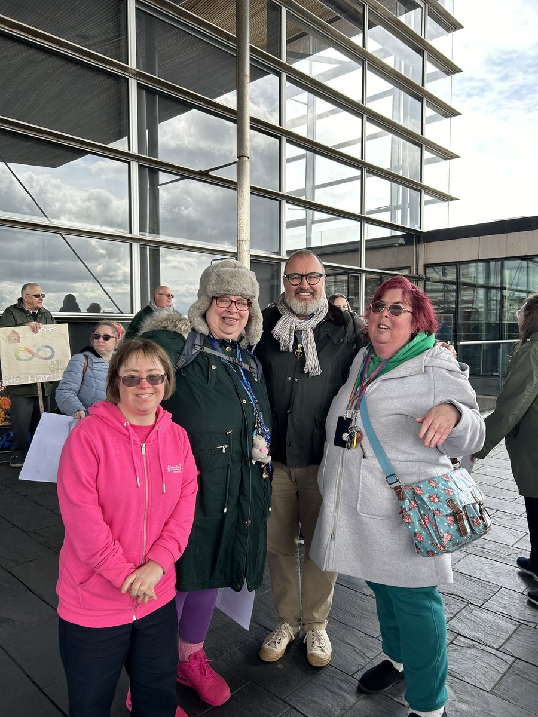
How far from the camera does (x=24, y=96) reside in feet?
22.2

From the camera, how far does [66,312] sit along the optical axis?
7.25 m

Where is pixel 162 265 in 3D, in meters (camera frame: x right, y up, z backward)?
(-1.82, 1.59, -8.41)

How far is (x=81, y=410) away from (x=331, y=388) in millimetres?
2607

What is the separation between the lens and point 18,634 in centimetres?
273

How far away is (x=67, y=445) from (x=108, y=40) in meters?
8.13

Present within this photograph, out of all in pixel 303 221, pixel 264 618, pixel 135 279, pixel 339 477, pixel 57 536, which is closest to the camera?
pixel 339 477

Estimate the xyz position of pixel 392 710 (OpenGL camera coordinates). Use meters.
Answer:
(0.56, -1.60, -2.22)

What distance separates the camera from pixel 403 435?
6.88 feet

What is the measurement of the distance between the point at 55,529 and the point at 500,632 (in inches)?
135

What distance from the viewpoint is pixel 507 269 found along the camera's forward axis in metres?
13.6

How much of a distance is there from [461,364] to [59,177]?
6917 mm

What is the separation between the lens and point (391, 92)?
43.3ft

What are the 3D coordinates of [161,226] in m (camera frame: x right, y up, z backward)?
(-1.84, 2.26, -8.36)

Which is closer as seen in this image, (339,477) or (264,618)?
(339,477)

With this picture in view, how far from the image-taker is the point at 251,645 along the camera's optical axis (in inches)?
105

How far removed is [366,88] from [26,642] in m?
13.3

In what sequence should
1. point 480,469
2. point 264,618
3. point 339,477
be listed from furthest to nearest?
point 480,469 > point 264,618 > point 339,477

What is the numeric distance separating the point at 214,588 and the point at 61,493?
3.00 feet

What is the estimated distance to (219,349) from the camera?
2.26 m

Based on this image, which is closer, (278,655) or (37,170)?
(278,655)

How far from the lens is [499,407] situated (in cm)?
322

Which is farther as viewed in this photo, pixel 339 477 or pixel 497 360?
pixel 497 360
